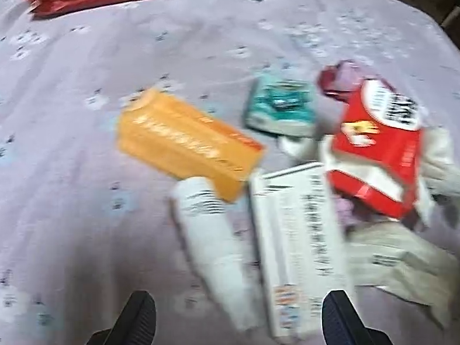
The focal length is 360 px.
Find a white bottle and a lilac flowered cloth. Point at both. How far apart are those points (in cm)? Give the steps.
White bottle: at (217, 258), depth ≈ 20.5 cm
Lilac flowered cloth: at (23, 231), depth ≈ 20.5 cm
Gap across the image ≈ 13.0 cm
Depth gap = 20.5 − 20.5 = 0.0 cm
Distance = √(gap across the image² + depth gap²) = √(13.0² + 0.0²) = 13.0 cm
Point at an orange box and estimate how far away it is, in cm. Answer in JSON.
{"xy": [162, 131], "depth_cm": 24.9}
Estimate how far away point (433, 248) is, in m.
0.229
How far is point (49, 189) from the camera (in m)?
0.226
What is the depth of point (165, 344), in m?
0.192
